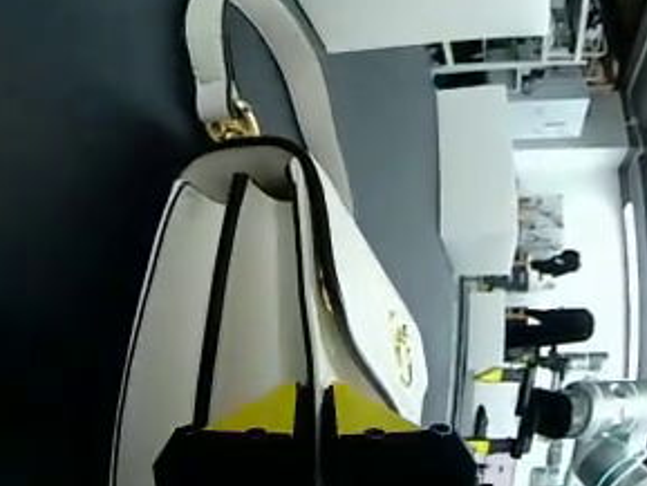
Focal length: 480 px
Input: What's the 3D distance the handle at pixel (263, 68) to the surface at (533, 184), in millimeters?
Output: 5814
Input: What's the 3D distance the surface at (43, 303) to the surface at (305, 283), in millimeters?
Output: 70
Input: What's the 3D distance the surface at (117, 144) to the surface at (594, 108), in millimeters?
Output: 5828
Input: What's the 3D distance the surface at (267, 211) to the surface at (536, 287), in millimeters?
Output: 5573
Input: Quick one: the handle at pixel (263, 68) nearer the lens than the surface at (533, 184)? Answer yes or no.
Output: yes
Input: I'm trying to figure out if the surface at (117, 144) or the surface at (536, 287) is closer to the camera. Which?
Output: surface at (117, 144)
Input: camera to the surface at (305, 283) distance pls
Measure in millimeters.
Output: 123
